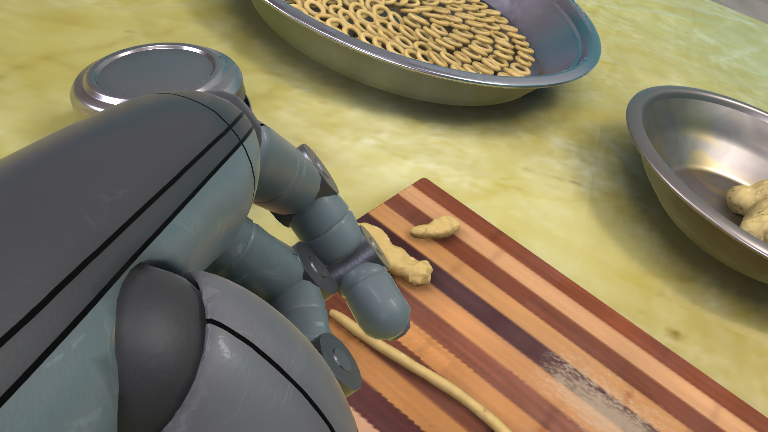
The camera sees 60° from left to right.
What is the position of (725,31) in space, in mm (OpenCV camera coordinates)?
(584, -315, 1133)

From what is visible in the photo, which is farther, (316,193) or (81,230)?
(316,193)

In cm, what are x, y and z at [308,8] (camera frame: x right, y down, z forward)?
(-8.1, -22.2, 70.9)

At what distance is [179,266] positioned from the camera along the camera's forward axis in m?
0.099

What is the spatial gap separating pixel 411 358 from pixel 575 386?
0.106m

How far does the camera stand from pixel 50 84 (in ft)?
1.657

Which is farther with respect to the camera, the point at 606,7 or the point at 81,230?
the point at 606,7

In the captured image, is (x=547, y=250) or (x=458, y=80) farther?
(x=458, y=80)

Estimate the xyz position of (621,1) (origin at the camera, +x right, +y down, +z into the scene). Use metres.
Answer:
(0.388, -0.350, 1.082)

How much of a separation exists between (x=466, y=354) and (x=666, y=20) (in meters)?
0.888

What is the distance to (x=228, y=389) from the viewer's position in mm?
86

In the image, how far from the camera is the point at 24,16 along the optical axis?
22.05 inches

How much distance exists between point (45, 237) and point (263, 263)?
0.100 m

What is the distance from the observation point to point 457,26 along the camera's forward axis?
2.571ft

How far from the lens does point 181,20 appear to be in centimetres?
63.2

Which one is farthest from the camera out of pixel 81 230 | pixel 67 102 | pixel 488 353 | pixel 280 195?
pixel 67 102

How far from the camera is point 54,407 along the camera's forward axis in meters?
0.068

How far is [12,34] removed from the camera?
21.20 inches

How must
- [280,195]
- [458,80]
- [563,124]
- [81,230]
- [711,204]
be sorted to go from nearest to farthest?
[81,230], [280,195], [458,80], [711,204], [563,124]

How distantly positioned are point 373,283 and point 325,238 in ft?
0.064

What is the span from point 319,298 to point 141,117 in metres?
0.087

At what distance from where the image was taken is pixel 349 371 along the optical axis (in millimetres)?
172

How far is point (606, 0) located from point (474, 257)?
2.500 ft
